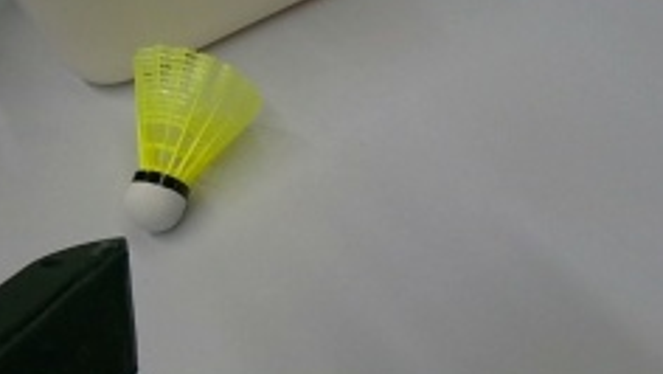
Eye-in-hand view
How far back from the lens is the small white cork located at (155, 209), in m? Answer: Somewhere near 0.281m.
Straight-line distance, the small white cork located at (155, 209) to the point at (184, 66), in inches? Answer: My estimate is 2.6in.
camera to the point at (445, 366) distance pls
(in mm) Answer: The depth is 235mm.
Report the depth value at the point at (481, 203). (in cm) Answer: About 28.6cm from the camera.
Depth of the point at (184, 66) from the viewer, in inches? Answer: The depth is 11.3in.
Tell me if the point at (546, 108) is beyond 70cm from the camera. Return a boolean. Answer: false
